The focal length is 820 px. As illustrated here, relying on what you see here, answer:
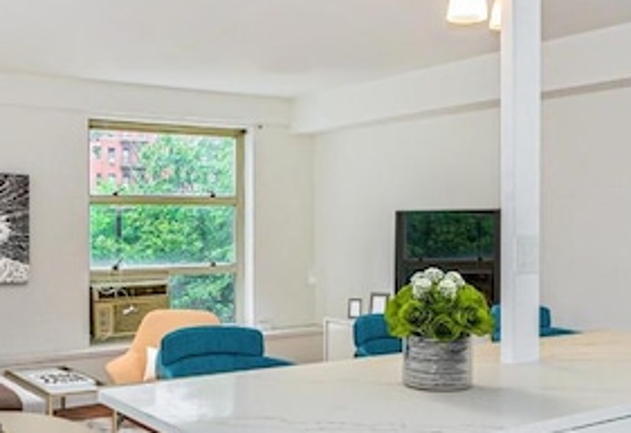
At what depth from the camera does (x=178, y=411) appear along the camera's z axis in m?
2.11

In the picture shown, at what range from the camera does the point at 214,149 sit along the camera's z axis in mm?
7391

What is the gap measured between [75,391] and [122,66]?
7.75 feet

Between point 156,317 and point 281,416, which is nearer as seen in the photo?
point 281,416

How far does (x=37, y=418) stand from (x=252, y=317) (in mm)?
3256

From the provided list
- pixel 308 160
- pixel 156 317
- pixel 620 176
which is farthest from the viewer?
pixel 308 160

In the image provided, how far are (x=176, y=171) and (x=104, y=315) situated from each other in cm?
140

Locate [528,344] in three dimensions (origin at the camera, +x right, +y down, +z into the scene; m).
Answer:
(0.76, 0.46, 2.99)

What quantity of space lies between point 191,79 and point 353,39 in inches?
68.8

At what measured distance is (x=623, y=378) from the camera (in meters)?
2.64

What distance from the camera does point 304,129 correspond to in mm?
7480

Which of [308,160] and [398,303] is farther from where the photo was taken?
[308,160]

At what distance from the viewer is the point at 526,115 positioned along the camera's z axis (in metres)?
2.96

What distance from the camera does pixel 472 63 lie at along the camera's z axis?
5.82 m

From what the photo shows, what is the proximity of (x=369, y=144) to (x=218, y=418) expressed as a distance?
5.33 metres

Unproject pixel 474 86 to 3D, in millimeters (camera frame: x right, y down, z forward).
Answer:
(1095, -896, 5819)

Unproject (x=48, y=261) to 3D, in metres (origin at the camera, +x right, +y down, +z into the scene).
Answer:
(-2.10, 0.35, 6.35)

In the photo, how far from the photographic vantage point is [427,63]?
236 inches

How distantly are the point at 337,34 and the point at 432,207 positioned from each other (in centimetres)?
198

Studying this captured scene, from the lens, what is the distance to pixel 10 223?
6147mm

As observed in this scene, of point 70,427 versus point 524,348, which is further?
point 70,427

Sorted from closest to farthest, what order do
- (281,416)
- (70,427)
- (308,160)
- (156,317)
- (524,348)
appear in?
(281,416) → (524,348) → (70,427) → (156,317) → (308,160)

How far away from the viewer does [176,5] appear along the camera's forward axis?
4.34 m
